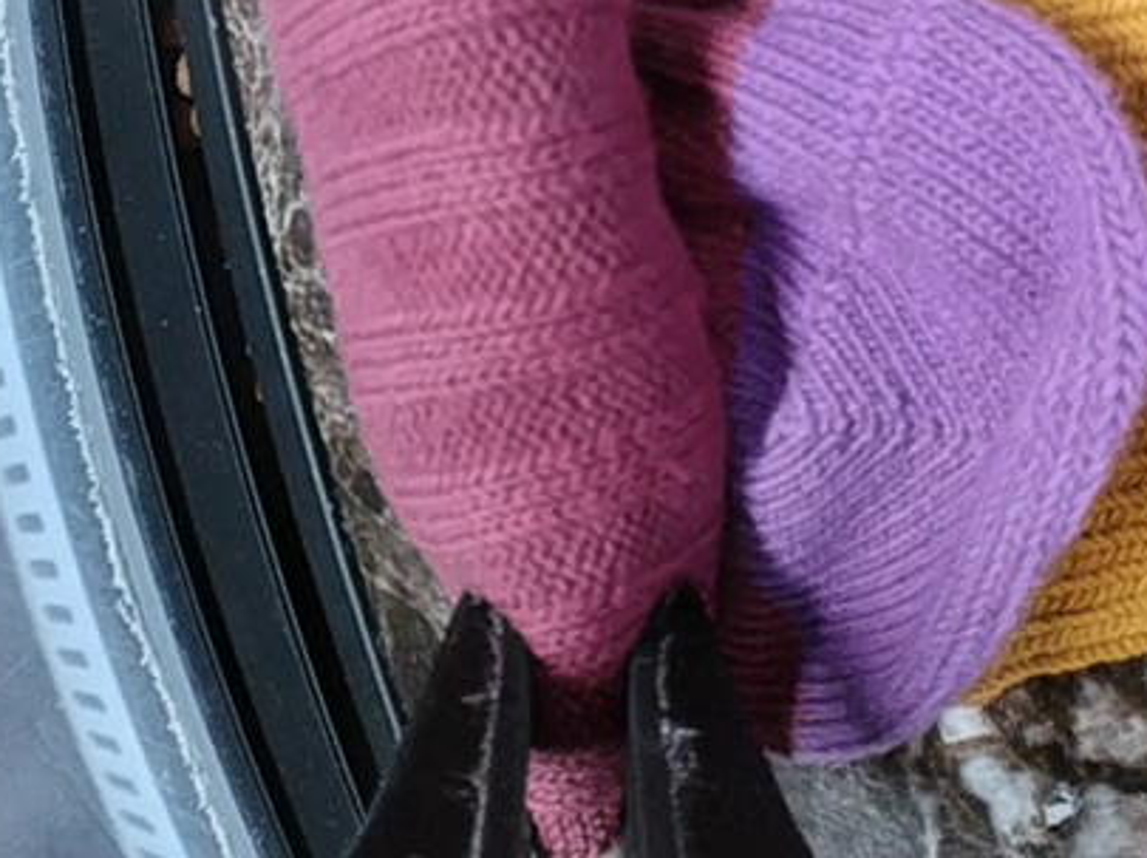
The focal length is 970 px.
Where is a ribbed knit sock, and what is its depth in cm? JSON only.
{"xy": [536, 392], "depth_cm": 7.0}
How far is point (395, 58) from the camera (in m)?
0.07
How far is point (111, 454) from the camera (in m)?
0.17
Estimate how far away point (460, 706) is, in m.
0.06
